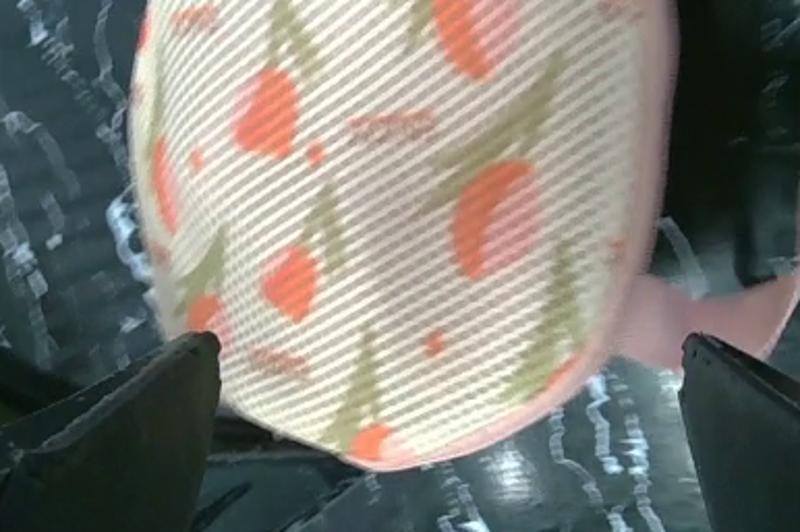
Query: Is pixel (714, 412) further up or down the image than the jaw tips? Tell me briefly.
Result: Pixel (714, 412) is further down in the image.
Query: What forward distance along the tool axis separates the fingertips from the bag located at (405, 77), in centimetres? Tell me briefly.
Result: About 7.0 centimetres.
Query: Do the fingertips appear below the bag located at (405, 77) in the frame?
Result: Yes.
